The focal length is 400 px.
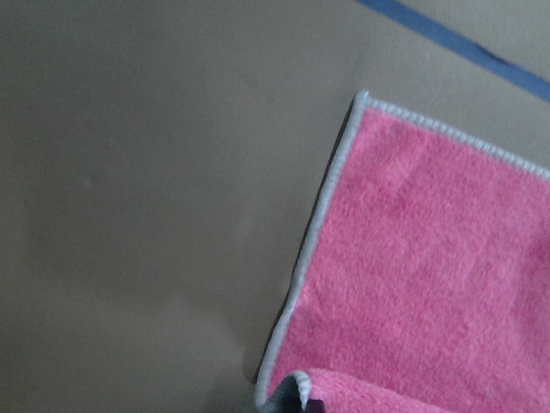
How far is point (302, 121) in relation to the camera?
19.7cm

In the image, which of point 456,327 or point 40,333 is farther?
point 456,327

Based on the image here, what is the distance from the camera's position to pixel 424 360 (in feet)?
0.672

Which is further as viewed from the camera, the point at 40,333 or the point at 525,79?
the point at 525,79

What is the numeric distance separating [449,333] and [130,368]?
0.523 feet

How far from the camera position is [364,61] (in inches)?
7.90

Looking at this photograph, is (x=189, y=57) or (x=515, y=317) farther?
(x=515, y=317)

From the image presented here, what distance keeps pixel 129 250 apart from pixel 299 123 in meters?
0.101

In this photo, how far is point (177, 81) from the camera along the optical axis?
188 mm

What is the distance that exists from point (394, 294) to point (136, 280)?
12.6cm

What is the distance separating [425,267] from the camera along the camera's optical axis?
0.204 meters

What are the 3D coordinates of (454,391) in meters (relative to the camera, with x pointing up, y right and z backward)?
(-0.095, 0.093, -0.208)

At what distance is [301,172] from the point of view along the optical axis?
0.646 ft

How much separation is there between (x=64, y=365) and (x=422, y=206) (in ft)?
0.615

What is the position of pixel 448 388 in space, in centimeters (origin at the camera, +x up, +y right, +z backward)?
(-9.3, 9.0, -20.7)

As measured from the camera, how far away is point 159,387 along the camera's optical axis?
0.189m

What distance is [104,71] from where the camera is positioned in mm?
183

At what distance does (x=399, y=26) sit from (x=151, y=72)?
0.125 metres

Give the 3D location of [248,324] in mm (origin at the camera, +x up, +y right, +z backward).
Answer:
(-56, -13, -195)

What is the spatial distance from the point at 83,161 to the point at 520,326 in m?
0.236

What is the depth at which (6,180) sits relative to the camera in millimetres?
178
